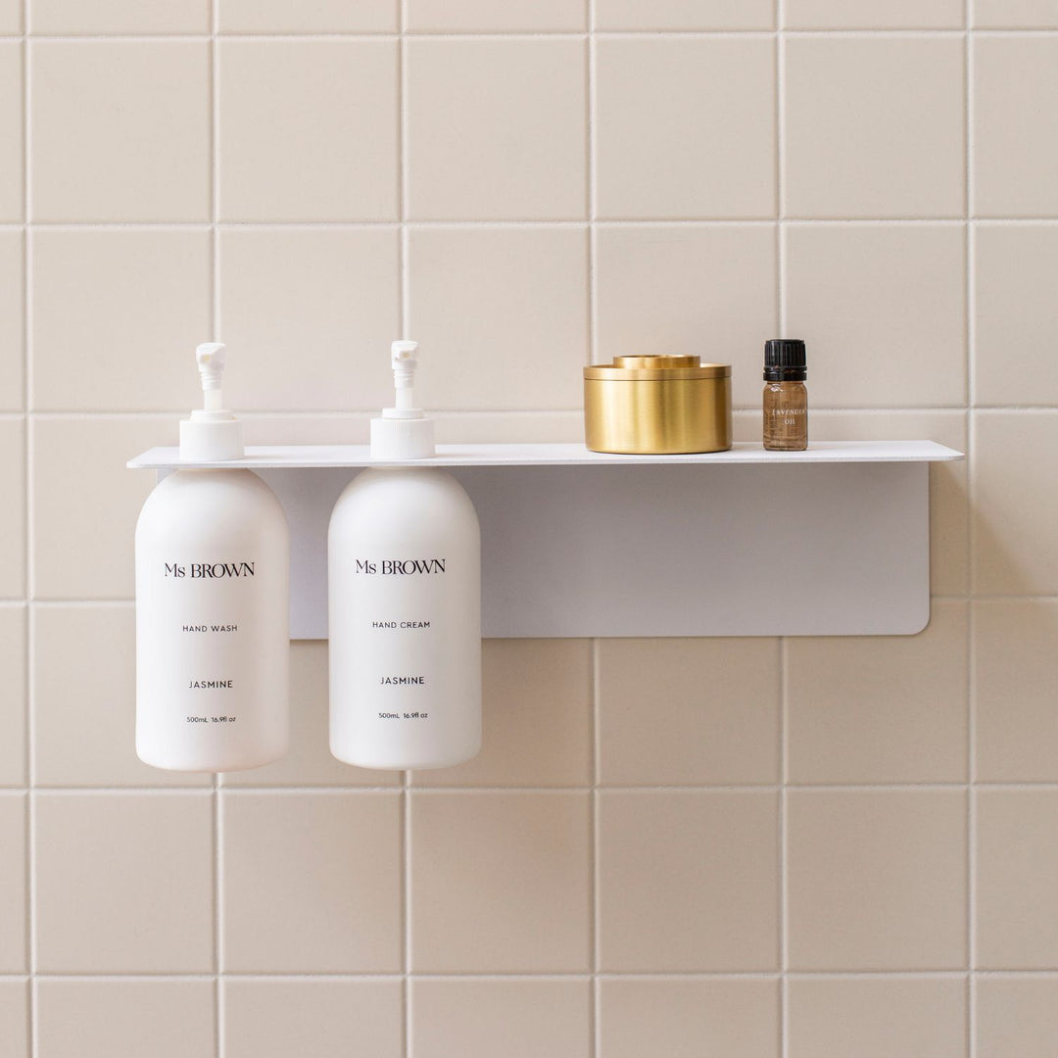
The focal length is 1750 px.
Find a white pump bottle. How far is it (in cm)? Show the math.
Pixel: (405, 602)
Edges: (405, 342), (408, 767)
Size in pixels = √((408 - 405)² + (767 - 342)²) = 425 px
Real size ≈ 21.3 cm
Depth = focal length × real size / size in pixels = 1750 × 21.3 / 425 = 87.7 cm
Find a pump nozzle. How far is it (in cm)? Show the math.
Pixel: (404, 412)
Edges: (401, 458), (406, 341)
Size in pixels = √((406 - 401)² + (458 - 341)²) = 117 px
Real size ≈ 6.0 cm
Depth = focal length × real size / size in pixels = 1750 × 6.0 / 117 = 89.7 cm
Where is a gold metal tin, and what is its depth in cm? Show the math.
Pixel: (657, 406)
Edges: (584, 406), (730, 406)
Size in pixels = 730 - 584 = 146 px
Real size ≈ 7.5 cm
Depth = focal length × real size / size in pixels = 1750 × 7.5 / 146 = 89.9 cm
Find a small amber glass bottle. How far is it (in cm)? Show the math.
Pixel: (785, 396)
Edges: (784, 339), (786, 451)
Size in pixels = √((786 - 784)² + (451 - 339)²) = 112 px
Real size ≈ 5.8 cm
Depth = focal length × real size / size in pixels = 1750 × 5.8 / 112 = 90.6 cm
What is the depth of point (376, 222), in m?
0.96
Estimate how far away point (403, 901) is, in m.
0.98
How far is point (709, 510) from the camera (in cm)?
96.3
